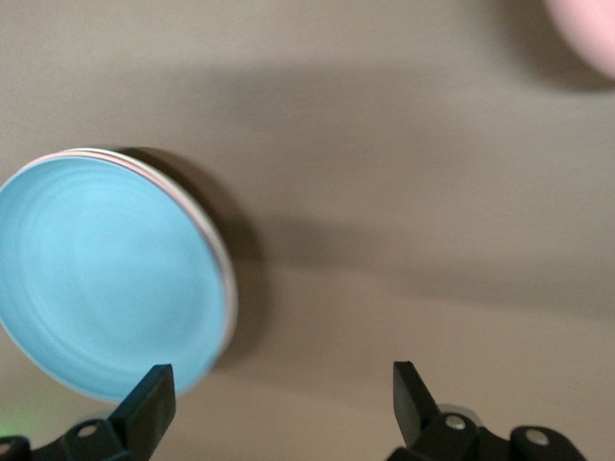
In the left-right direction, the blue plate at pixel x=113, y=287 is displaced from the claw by 0.152 metres to the left.
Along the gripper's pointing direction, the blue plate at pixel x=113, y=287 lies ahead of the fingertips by 0.148 metres.
